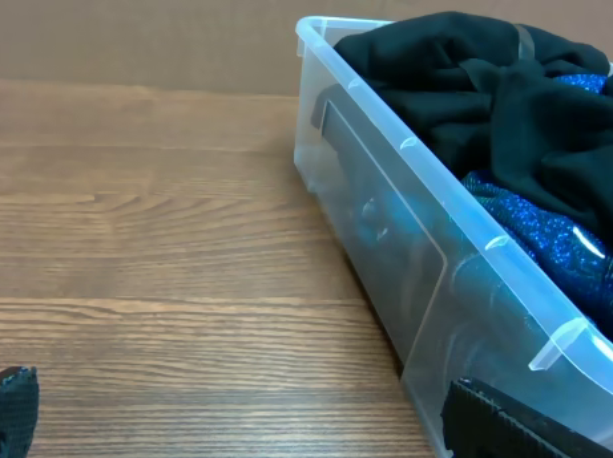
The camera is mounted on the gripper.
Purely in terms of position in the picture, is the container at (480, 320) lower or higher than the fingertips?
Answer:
higher
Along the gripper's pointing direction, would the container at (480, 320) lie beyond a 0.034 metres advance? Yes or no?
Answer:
yes
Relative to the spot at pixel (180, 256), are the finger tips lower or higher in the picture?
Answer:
lower
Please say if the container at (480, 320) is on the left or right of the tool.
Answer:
right
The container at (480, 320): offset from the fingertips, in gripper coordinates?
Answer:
right: 0.105 metres, down: 0.043 metres and forward: 0.084 metres
